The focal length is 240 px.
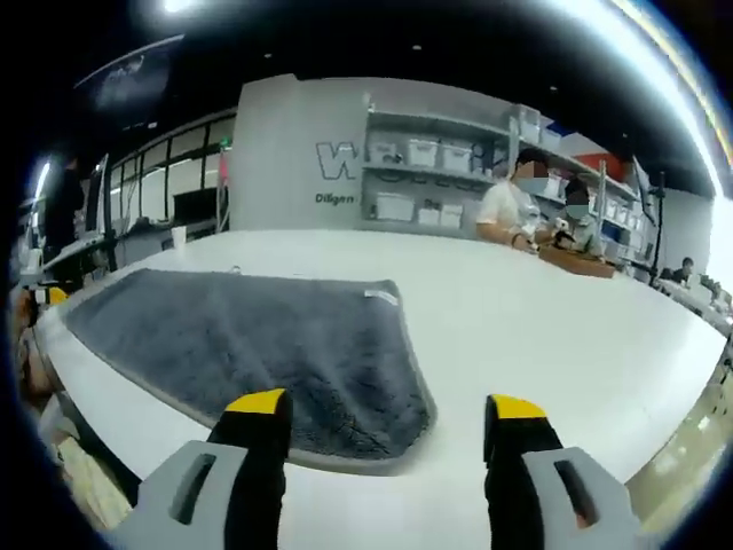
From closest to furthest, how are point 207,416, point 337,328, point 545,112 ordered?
1. point 207,416
2. point 337,328
3. point 545,112

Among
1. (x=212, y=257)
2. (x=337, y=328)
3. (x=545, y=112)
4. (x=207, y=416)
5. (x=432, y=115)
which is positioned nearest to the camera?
(x=207, y=416)

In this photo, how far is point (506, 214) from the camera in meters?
1.22

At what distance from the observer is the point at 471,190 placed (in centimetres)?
264.2

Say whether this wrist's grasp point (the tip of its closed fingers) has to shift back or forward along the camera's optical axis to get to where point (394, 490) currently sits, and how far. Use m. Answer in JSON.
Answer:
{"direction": "back", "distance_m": 0.024}

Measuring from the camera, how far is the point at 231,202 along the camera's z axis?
7.913 ft

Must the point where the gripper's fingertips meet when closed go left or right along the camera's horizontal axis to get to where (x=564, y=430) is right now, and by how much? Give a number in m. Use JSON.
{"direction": "right", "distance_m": 0.142}

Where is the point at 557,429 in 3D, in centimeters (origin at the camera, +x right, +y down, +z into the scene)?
(14.7, 11.8, 13.2)

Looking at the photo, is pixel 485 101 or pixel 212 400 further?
pixel 485 101

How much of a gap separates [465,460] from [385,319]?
0.626ft

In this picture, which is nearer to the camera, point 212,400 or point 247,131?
point 212,400

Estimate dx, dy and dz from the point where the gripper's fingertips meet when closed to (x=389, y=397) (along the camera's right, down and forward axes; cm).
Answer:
(-0.3, 3.3, 5.1)

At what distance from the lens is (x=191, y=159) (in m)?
2.67

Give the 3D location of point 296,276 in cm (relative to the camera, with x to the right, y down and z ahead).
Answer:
(-16.3, -1.8, 45.5)

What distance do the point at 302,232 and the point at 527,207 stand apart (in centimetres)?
126.5

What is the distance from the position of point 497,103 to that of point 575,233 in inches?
93.75

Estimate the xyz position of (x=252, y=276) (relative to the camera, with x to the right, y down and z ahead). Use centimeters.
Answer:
(-24.7, -1.8, 42.4)

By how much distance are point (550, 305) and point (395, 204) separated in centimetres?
214.8

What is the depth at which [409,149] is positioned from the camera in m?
1.91

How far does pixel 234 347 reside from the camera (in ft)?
0.71

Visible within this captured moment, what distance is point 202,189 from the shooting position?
2.63m

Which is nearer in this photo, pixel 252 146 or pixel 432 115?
pixel 432 115

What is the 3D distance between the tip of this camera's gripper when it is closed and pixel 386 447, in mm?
52

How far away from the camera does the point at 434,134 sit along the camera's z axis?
240.2 cm

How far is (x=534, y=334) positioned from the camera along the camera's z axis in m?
0.29

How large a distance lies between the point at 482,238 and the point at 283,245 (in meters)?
1.08

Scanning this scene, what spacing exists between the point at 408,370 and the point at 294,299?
0.685 feet
